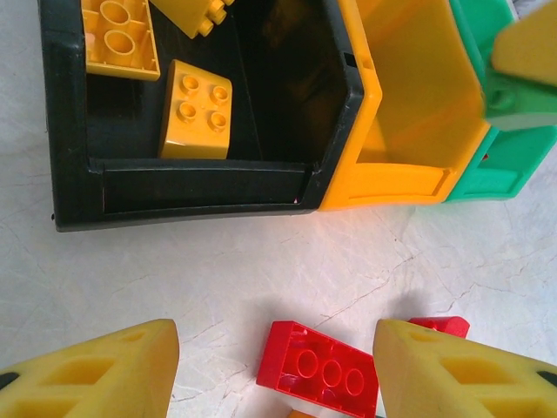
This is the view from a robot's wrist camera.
Q: how much to nudge the hand left or right for the red lego seen at x=306, y=365
Use millimeters. Roughly is fine. Format: JSON Positive means left.
A: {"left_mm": -16}
Q: how much to nudge the hand left or right for the black container seen at x=283, y=51
Use millimeters. Roughly is fine. Format: JSON Count left as positive.
A: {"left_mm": -5}
Q: how much to nudge the hand left or right for the yellow-orange lego seen at x=197, y=109
Use millimeters. Roughly is fine. Format: JSON Use signs: + is left.
A: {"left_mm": 39}
Q: How far ahead, along the approach direction, is the yellow-orange lego seen at x=197, y=109 from the gripper fingers? Use millimeters. Roughly is fine. Format: JSON
A: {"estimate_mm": 109}
Q: How far ahead, along the approach direction, is the red lego seen at x=306, y=365 from the gripper fingers? Use millimeters. Roughly is fine. Format: JSON
A: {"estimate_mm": 49}
